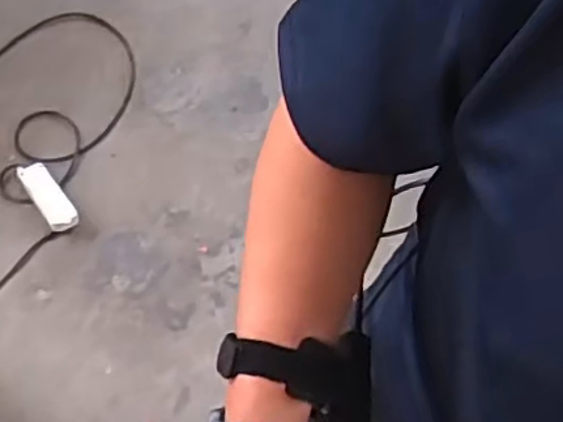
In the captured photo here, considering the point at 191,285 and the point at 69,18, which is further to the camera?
the point at 69,18

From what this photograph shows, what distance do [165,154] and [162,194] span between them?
102mm

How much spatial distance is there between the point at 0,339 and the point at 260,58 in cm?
91.5

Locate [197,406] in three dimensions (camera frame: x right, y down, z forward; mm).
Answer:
(-161, 376, 1491)

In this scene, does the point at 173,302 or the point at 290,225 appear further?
the point at 173,302

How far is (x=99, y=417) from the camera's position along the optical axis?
1.528 metres

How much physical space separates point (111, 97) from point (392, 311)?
1.514m

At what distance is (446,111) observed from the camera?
308 mm

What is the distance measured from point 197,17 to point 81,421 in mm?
1075

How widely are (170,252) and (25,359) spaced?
36.9 centimetres

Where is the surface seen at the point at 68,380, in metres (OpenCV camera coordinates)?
(-0.430, 0.343, 1.561)

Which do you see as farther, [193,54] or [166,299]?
[193,54]

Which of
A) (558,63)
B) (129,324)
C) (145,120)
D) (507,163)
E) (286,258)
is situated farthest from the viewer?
(145,120)

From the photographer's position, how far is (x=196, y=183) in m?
1.788

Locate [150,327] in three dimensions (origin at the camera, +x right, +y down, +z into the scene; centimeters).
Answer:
(-26.5, 23.5, 156.5)

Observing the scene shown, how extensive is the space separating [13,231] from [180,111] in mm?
487

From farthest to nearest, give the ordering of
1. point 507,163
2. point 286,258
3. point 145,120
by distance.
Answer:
point 145,120
point 286,258
point 507,163

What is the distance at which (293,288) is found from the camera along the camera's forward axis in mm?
466

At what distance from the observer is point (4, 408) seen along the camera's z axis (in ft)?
4.985

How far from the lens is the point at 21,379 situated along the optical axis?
155.4 cm

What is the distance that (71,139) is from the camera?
6.128 feet

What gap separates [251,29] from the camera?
2.015 m

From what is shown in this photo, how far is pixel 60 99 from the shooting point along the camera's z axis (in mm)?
1915
